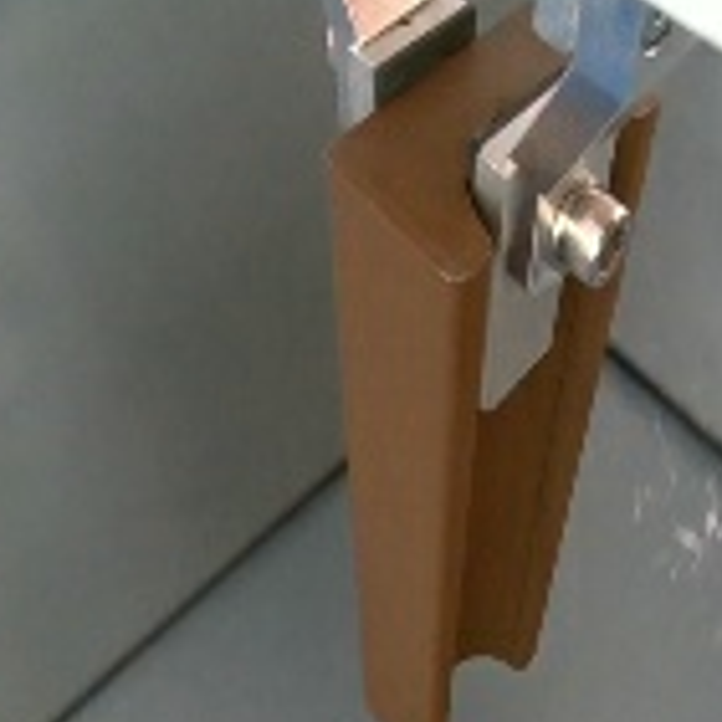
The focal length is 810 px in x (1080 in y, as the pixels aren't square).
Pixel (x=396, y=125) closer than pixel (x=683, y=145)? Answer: Yes.
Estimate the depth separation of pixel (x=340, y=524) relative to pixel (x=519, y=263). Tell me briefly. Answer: My estimate is 9.9 inches.
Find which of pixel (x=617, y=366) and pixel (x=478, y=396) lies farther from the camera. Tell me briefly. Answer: pixel (x=617, y=366)
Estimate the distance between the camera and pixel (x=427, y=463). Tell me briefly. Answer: Pixel (x=427, y=463) sits about 5.6 inches away.
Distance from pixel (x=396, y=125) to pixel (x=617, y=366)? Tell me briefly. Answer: Around 12.3 inches.
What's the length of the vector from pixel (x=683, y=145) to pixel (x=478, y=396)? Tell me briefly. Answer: About 12.5 inches, straight-line.
